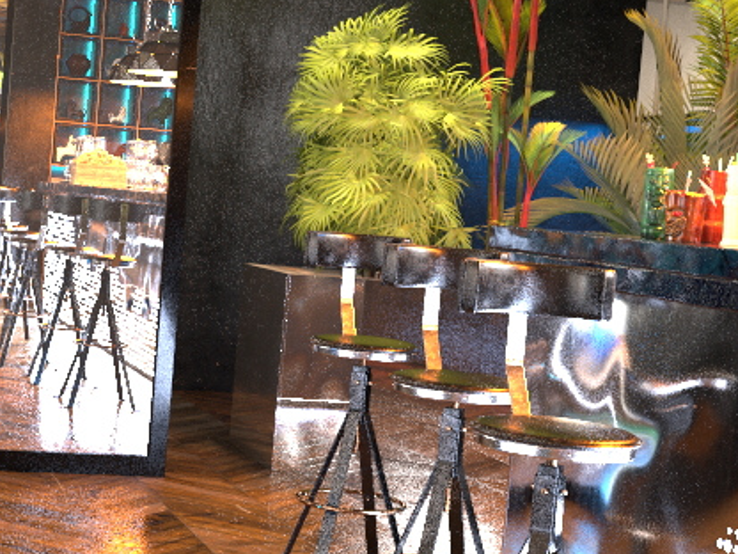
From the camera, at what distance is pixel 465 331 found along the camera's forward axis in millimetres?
7174

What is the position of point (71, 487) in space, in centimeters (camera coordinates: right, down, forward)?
(-116, 83, 609)

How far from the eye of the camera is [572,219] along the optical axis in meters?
10.1

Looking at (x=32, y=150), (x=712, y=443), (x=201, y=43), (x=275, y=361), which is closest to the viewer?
(x=712, y=443)

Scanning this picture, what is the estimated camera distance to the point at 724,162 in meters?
7.11

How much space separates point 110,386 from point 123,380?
0.06 metres

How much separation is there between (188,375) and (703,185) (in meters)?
5.45

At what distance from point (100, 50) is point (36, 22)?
28 cm

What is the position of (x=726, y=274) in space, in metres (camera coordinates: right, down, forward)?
(0.80, -0.01, 3.72)

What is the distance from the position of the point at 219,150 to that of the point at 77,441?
10.8 feet

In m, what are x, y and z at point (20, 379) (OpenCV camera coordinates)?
(-1.41, 0.42, 6.29)

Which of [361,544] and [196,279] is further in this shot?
[196,279]

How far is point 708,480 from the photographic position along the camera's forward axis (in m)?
3.94

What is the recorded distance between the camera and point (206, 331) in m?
9.37

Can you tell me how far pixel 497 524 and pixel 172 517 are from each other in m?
1.31

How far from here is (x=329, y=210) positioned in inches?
275

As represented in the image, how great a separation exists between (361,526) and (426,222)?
161 cm

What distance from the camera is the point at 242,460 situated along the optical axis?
709cm

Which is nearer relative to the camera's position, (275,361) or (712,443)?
(712,443)

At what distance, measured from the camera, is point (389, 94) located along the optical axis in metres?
6.95

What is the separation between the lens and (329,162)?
23.1 feet

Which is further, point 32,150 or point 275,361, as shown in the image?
point 275,361

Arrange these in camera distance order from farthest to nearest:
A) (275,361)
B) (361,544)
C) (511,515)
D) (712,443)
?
1. (275,361)
2. (361,544)
3. (511,515)
4. (712,443)
